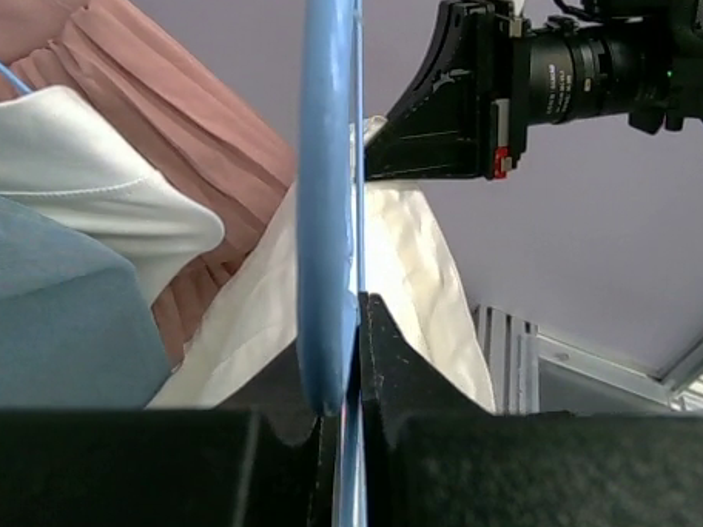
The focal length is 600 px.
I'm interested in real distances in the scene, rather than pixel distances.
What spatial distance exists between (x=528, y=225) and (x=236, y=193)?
47.6 cm

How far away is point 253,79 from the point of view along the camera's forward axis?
28.02 inches

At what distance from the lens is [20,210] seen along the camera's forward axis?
29.5 cm

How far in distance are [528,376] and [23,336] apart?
65.6 cm

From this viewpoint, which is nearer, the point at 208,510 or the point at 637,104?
the point at 208,510

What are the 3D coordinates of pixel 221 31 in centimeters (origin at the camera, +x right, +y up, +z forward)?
(-15.0, 26.8, 68.1)

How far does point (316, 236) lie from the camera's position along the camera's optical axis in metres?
0.063

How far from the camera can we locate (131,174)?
332 mm

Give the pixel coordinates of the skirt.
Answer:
(418, 265)

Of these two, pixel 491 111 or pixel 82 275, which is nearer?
pixel 82 275

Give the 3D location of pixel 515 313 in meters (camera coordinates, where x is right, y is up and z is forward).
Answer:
(0.238, -0.072, 0.871)

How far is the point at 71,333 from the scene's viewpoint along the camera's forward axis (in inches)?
11.39

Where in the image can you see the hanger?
(327, 165)

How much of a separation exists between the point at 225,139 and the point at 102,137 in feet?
0.287

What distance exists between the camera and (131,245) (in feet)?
1.152

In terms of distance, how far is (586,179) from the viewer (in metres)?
0.704

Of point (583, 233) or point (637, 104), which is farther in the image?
point (583, 233)

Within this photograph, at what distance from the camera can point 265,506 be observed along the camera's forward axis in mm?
39

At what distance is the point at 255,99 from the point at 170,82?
373 millimetres
